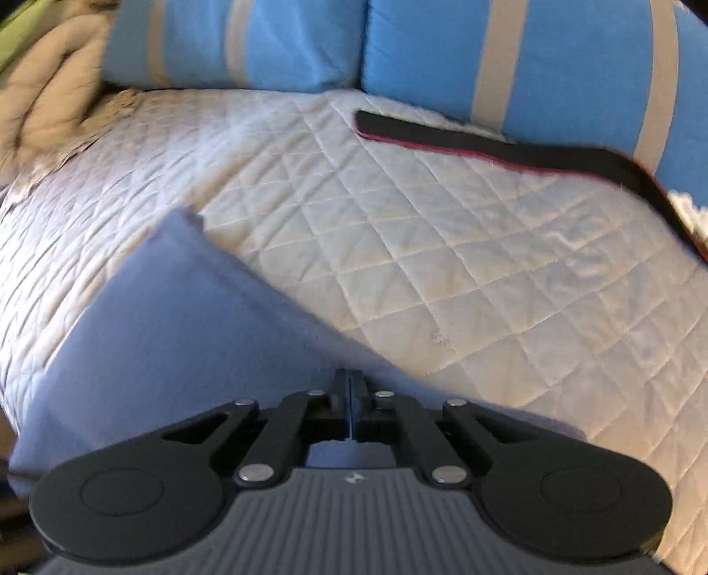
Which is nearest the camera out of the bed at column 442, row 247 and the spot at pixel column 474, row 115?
the bed at column 442, row 247
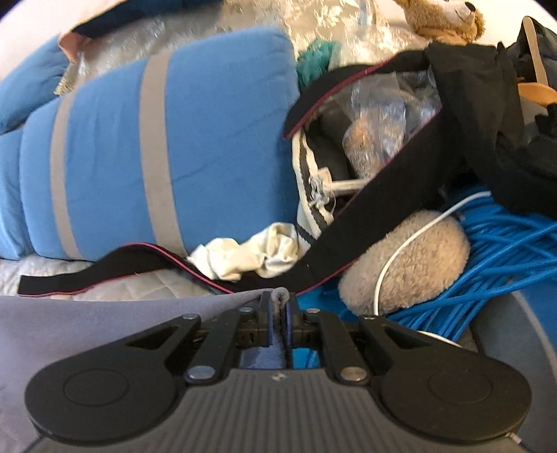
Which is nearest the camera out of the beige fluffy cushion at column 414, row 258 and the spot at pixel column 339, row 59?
the beige fluffy cushion at column 414, row 258
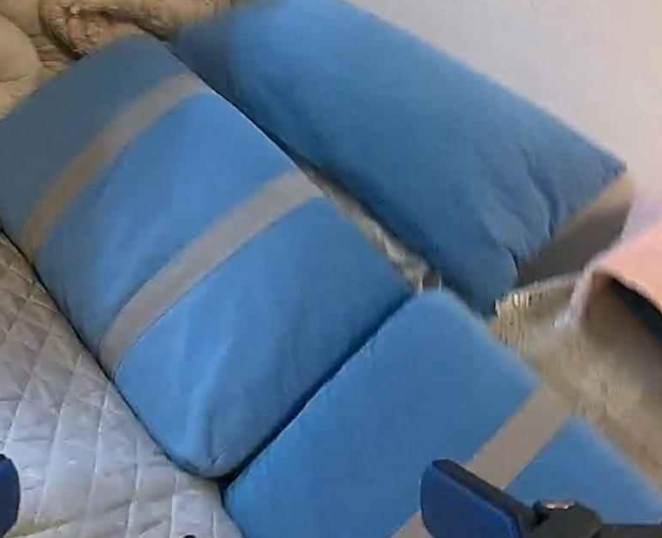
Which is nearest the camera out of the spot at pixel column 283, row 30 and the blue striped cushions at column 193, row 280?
the blue striped cushions at column 193, row 280
